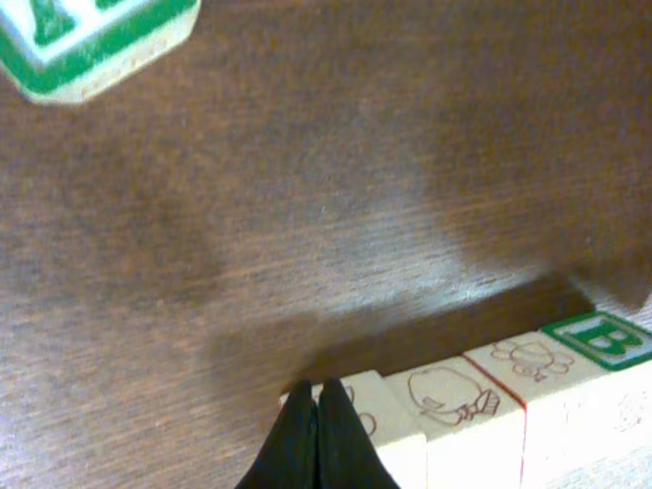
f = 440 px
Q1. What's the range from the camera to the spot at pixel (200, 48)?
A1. about 3.9 inches

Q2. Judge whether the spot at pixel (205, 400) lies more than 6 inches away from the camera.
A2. no

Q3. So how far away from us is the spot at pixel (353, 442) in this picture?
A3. about 2.6 inches

